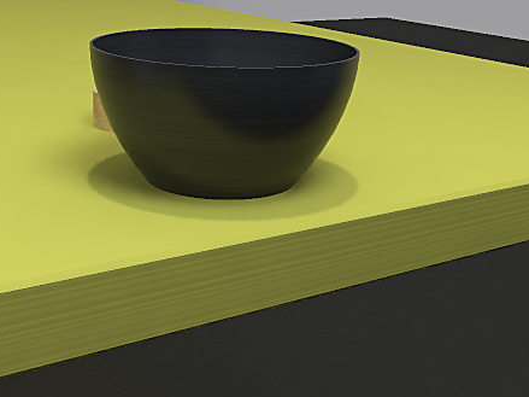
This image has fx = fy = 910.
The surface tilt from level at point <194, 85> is 85 degrees.
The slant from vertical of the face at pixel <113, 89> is 11 degrees.
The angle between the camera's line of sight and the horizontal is 17 degrees.
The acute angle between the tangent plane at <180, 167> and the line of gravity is 31 degrees.
